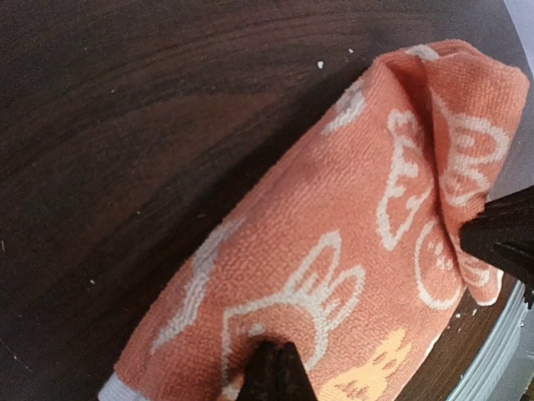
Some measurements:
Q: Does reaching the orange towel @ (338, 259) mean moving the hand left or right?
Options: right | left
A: right
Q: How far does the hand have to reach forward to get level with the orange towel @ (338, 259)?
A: 1.2 cm
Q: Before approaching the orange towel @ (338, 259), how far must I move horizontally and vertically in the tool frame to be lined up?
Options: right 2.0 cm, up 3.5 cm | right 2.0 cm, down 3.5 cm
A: right 2.0 cm, up 3.5 cm
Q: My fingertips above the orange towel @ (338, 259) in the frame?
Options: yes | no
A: no
